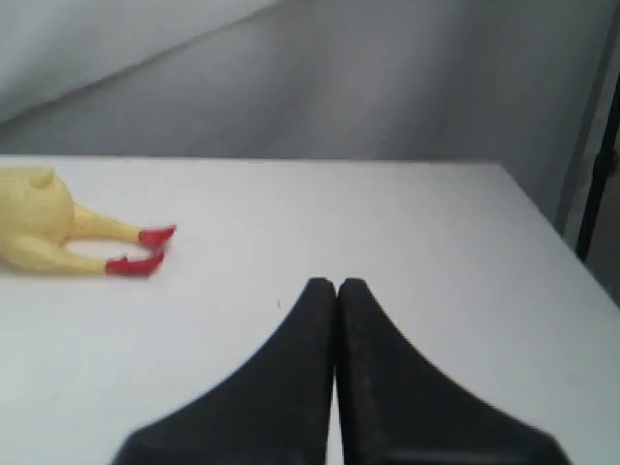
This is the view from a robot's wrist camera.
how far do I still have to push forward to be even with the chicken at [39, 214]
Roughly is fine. Estimated 13 inches.
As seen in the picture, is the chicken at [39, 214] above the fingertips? Yes.
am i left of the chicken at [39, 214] no
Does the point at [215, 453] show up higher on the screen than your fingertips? No.
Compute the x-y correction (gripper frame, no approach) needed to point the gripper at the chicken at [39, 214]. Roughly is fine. You'd move 10 inches left and 4 inches down.
